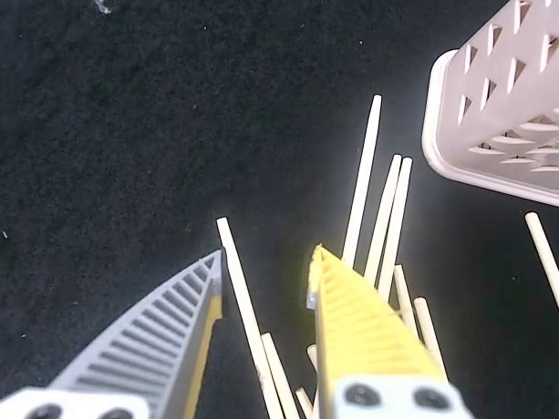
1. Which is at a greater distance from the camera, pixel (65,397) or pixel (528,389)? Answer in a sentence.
It's pixel (528,389).
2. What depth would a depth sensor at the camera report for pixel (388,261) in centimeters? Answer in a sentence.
I'd estimate 20 cm.
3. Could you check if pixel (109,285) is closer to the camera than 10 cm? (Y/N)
N
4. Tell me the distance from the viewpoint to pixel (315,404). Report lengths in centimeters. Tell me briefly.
Roughly 18 cm.
